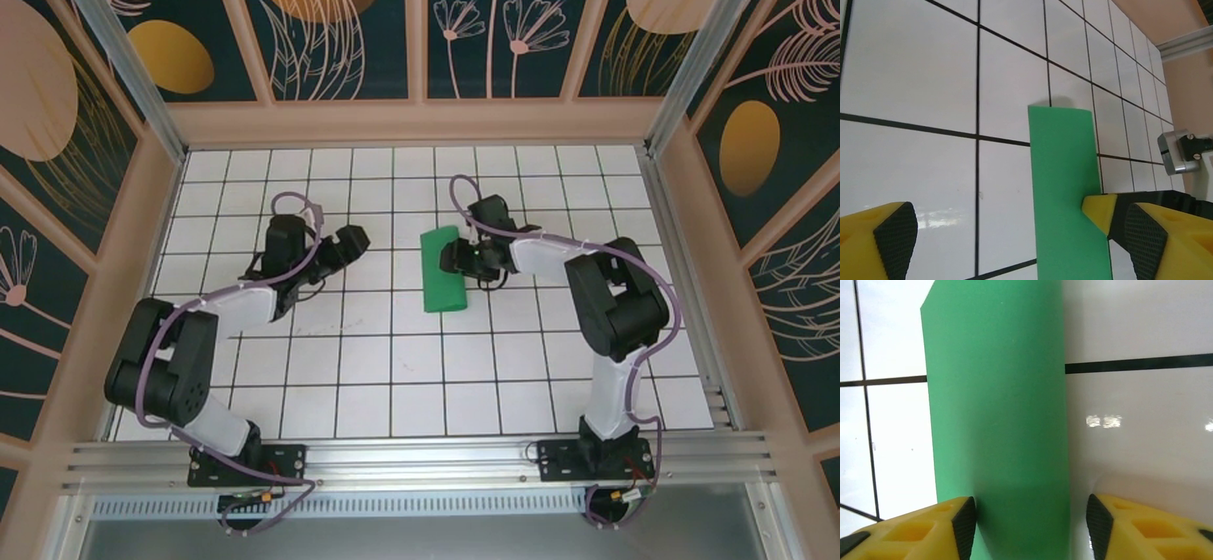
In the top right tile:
<question>How far laterally do the gripper fingers have to travel to be aligned with the paper at (1064, 176)? A rough figure will do.</question>
<answer>5 cm right</answer>
<question>what's the side-to-side gap from the fingers to the grey metal bracket at (1172, 152)
A rough figure will do.</question>
<answer>15 cm right</answer>
<question>Tell me whether the jaws would still fall short of the grey metal bracket at (1172, 152) once pushed 32 cm along their axis. Answer yes or no.</question>
<answer>no</answer>
<question>Estimate how far from the lens the paper at (1064, 176) is. A rough figure will do.</question>
<answer>29 cm</answer>
